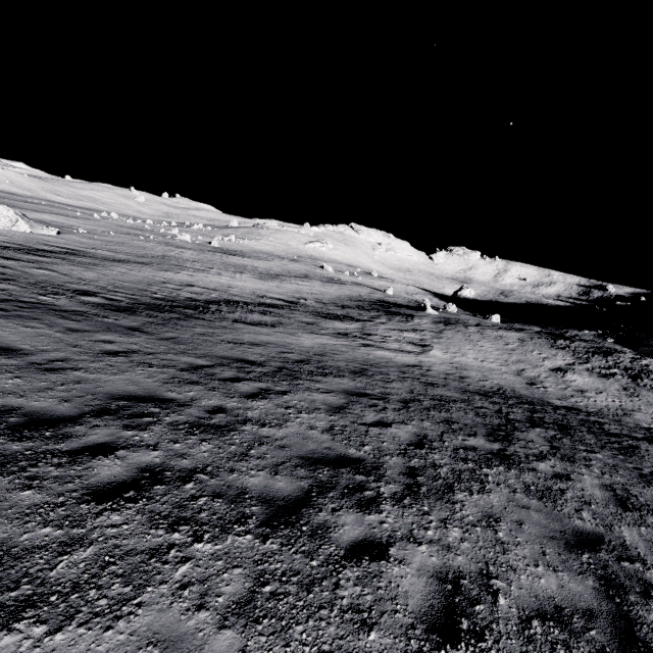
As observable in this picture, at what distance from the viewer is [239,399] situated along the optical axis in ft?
25.3

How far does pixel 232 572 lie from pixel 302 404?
4.91 meters

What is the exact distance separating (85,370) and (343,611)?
7.24 meters

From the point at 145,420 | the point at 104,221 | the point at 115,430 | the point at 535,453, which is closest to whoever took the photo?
the point at 115,430

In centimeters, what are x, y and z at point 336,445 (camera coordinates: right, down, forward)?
(20, 239, 657)

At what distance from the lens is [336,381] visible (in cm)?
1084

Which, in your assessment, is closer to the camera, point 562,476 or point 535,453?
point 562,476

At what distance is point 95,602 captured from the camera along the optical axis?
2844 mm

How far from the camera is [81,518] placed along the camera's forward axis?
363 cm

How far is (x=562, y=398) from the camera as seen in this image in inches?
610

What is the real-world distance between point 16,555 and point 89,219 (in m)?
73.2

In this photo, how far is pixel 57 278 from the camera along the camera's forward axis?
17.2 m

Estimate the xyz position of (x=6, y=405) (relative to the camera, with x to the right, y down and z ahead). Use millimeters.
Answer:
(-5304, 1311, 5414)

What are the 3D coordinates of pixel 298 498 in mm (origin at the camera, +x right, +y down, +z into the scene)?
(-409, 2505, 4758)

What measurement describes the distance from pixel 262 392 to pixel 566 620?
6.69 m

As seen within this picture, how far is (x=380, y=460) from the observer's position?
6.36 meters

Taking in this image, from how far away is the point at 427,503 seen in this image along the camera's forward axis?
210 inches

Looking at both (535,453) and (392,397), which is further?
(392,397)

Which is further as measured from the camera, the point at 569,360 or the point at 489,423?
the point at 569,360

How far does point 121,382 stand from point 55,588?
4.99 metres

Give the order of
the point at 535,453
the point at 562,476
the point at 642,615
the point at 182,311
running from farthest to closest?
the point at 182,311
the point at 535,453
the point at 562,476
the point at 642,615

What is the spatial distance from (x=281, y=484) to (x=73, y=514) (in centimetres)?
254

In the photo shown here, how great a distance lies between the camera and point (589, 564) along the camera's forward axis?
15.6 feet
